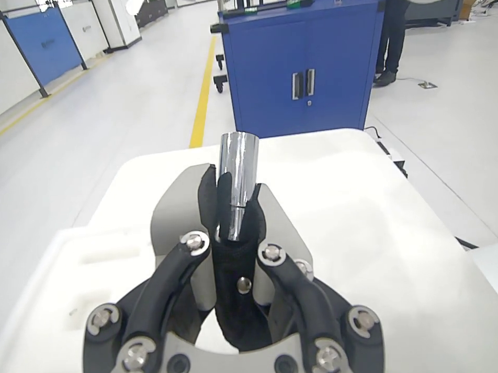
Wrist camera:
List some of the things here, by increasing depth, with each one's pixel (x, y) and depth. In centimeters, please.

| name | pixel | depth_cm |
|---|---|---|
| blue partition panel | [44, 38] | 365.8 |
| white partition panel | [82, 21] | 450.5 |

